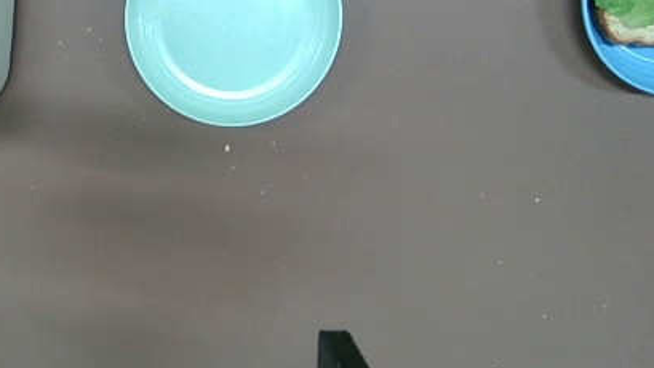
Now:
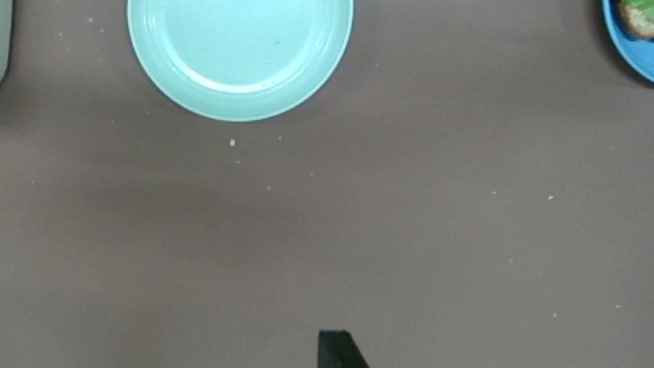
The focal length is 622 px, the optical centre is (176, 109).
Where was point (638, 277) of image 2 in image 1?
[625, 278]
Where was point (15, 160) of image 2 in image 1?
[15, 167]
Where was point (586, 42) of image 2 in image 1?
[567, 48]
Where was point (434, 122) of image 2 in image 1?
[422, 127]
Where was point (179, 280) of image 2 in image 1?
[176, 284]
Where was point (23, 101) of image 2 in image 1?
[23, 109]
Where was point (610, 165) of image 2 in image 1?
[594, 168]
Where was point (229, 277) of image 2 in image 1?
[225, 281]
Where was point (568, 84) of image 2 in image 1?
[551, 88]
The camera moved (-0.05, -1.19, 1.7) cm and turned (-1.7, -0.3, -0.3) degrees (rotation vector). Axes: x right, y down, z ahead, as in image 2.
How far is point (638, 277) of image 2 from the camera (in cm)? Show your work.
Match in image 1: (625, 278)
Lens distortion: small
Without the rotation = (625, 278) rotated by (1.7, 0.3, 0.3) degrees = (626, 261)
Parallax in y = 261 - 277 = -16 px
Pixels from centre = 261 - 109 = 152 px
Depth = (focal length * move down - pixels from centre * move ahead) / parallax = (622 * (-1.19) - 152 * 1.7) / (-16) = (-740.18 - 258.4) / (-16) = -998.58 / (-16) = 62.4 cm
